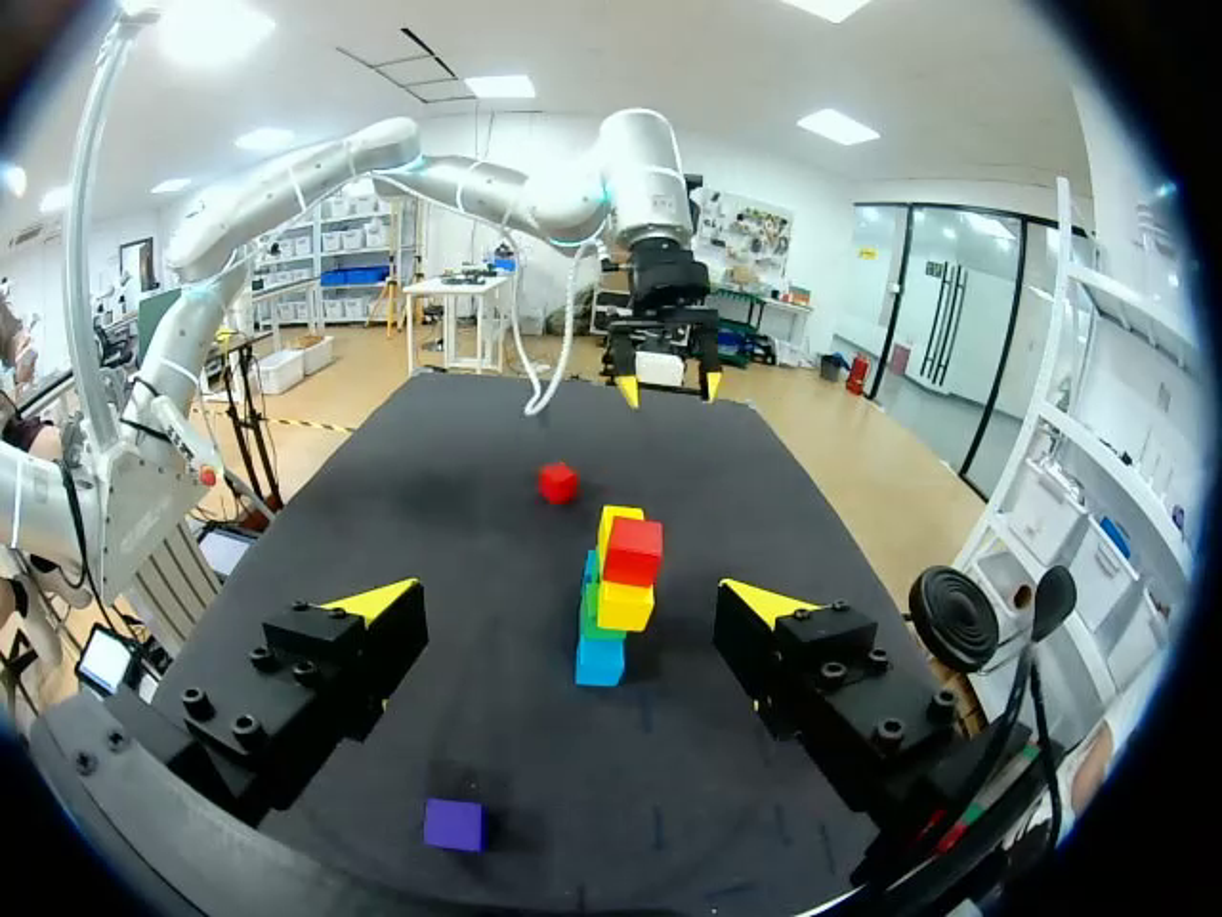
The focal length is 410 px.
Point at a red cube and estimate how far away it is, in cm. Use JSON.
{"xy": [634, 545], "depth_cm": 22.2}
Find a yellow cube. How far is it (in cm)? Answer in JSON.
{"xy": [625, 606], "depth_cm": 22.6}
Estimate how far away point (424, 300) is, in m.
3.760
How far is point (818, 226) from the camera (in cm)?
367.3
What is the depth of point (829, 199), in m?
3.488
